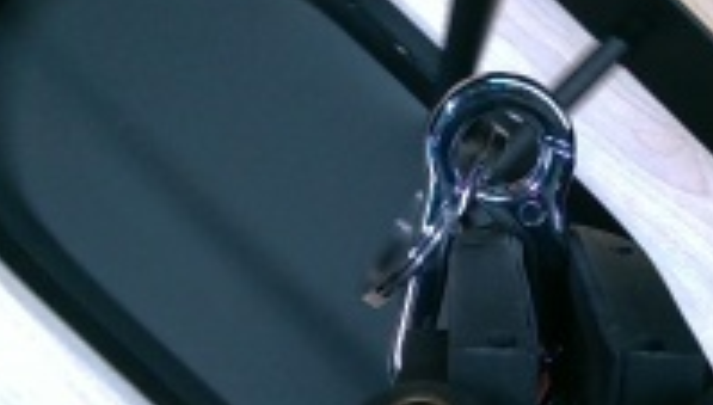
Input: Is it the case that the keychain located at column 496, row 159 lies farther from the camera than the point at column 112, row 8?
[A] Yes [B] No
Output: B
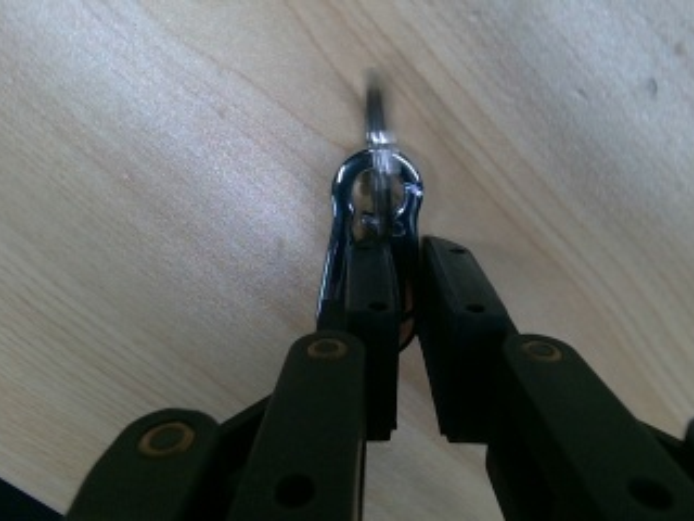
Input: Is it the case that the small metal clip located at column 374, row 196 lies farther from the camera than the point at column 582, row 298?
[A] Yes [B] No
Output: B
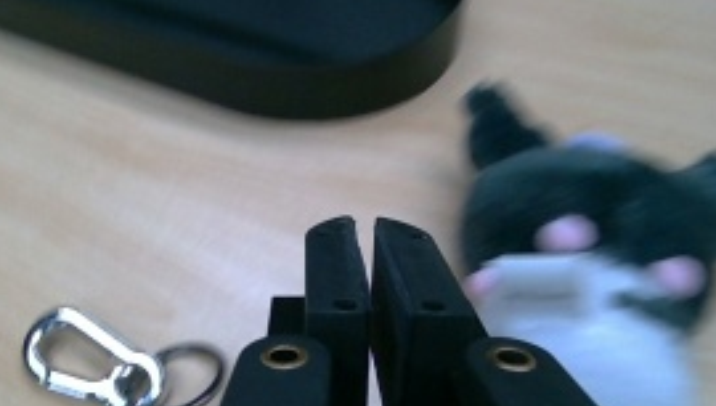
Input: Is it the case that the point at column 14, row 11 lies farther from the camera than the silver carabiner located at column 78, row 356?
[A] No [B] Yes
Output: B
